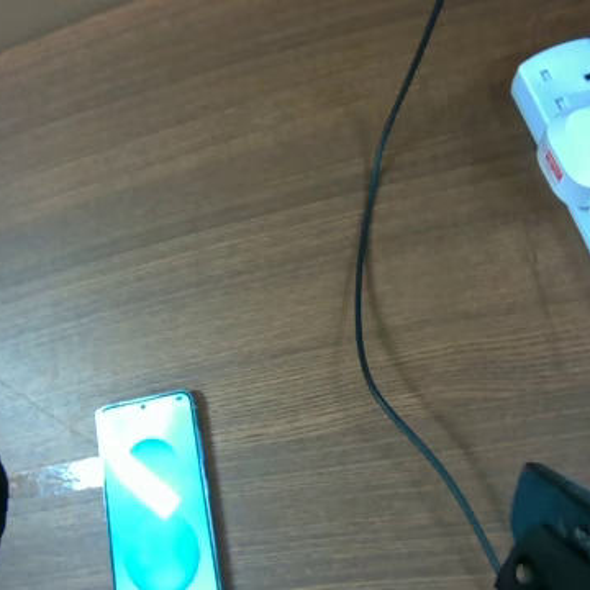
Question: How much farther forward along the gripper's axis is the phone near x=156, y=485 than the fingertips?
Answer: About 0.182 m.

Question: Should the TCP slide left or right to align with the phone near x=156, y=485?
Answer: From what I can see, left.

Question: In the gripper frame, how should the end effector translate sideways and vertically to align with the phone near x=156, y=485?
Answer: It's 0.066 m left and 0.179 m down.

